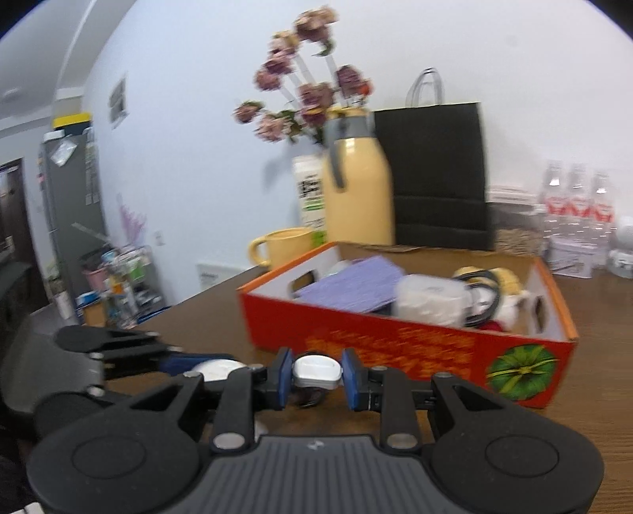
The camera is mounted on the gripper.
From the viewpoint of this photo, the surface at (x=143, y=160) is 138.9 cm away.
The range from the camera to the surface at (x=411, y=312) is 25.0 cm.
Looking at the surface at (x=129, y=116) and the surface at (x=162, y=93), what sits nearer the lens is the surface at (x=162, y=93).
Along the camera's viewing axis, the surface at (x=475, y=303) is 28.4 cm out.
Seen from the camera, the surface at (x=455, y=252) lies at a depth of 39.1 cm.
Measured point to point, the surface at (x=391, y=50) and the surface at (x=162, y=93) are 117.5 cm apart.
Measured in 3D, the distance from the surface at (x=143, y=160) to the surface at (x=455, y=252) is 171.6 cm.
